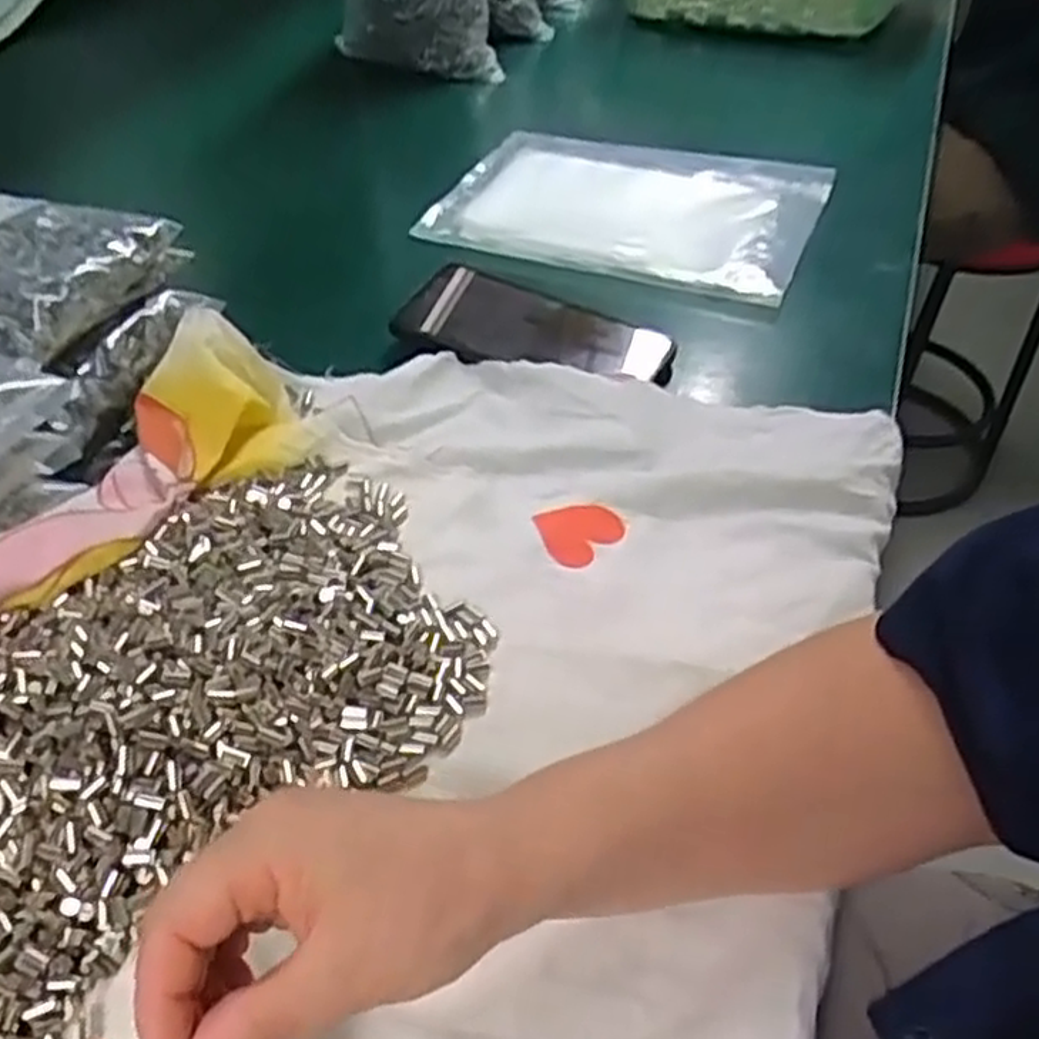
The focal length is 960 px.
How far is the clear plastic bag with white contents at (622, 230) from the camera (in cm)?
69.6
